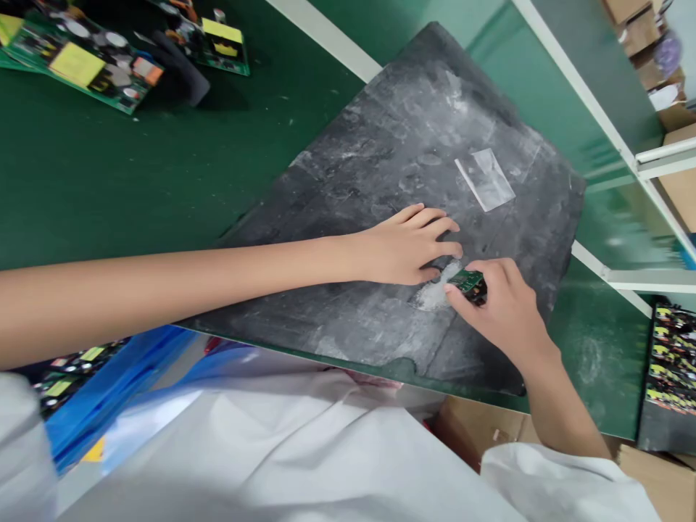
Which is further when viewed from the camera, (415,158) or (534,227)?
(534,227)

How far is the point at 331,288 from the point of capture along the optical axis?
0.760 feet

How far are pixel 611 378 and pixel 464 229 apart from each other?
53.7 centimetres

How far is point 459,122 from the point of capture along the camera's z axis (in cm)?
28.6

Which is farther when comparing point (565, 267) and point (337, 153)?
point (565, 267)

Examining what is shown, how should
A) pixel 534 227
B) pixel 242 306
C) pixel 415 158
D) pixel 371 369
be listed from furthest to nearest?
pixel 534 227 → pixel 415 158 → pixel 371 369 → pixel 242 306

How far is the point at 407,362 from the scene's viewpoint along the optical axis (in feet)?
0.821

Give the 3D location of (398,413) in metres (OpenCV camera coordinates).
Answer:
(0.067, 0.267, 0.306)

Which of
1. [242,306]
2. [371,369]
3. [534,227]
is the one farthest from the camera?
[534,227]

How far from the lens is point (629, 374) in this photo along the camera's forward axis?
391 mm

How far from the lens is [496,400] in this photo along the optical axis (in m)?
0.282

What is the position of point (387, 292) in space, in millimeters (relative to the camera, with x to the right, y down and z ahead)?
(41, 44, 245)

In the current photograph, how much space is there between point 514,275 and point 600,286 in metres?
0.390

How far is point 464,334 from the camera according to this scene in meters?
0.265

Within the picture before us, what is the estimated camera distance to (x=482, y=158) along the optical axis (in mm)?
285

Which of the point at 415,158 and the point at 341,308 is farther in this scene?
the point at 415,158

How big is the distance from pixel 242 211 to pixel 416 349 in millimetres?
243

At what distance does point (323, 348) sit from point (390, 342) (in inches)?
2.62

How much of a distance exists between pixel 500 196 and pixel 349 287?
26.6 centimetres

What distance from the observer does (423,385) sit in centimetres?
25.6

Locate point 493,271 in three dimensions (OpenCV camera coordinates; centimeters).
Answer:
(13.4, 1.3, 19.4)

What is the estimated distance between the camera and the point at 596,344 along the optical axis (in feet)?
1.167

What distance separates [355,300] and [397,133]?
9.76 inches
